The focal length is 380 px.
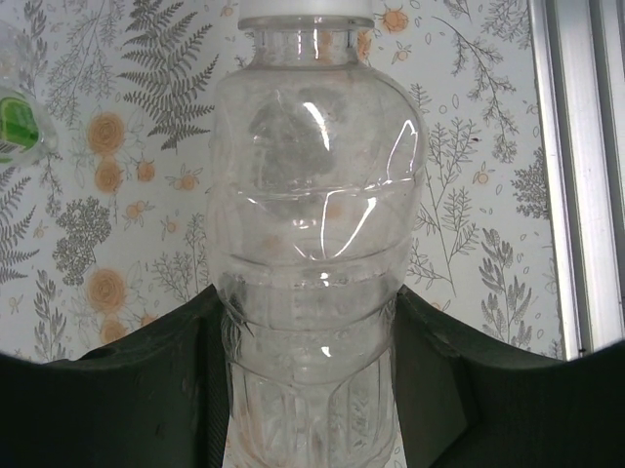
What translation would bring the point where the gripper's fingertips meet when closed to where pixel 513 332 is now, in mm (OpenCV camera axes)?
(153, 55, 137)

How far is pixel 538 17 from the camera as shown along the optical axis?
0.290 meters

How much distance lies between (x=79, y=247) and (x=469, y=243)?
34.6 cm

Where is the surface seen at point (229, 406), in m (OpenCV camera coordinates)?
(-0.025, 0.054, 0.120)

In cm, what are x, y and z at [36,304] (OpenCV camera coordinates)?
(-26.3, 6.8, 36.6)

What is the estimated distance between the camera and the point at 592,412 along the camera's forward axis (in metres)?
0.037

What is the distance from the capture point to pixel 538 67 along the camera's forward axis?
0.289m

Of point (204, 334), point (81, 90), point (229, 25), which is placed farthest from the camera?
point (81, 90)

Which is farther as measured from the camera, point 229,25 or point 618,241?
point 229,25

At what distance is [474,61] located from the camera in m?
0.297

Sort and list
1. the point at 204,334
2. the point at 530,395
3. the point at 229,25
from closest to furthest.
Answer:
the point at 530,395 → the point at 204,334 → the point at 229,25

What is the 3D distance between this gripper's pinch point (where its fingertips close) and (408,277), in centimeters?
17.2

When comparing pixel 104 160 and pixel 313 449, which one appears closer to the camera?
pixel 313 449

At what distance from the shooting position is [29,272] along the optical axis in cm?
36.9

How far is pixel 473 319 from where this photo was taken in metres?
0.292

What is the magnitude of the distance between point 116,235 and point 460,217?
301mm

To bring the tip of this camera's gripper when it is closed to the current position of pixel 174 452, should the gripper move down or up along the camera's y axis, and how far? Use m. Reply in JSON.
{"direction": "down", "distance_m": 0.028}

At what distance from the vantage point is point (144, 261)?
34.5 cm

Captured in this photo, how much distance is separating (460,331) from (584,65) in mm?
298

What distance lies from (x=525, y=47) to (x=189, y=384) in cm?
33.3

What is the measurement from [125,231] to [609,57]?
0.417m

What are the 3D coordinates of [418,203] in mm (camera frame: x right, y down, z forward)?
(85, -25, 297)

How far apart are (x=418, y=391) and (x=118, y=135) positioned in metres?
0.358

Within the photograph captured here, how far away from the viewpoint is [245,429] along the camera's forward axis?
0.360 feet

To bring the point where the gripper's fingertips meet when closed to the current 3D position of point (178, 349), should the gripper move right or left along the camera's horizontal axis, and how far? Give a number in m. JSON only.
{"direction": "left", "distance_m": 0.029}

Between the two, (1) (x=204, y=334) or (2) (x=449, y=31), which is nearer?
(1) (x=204, y=334)

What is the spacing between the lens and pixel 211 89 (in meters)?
0.338
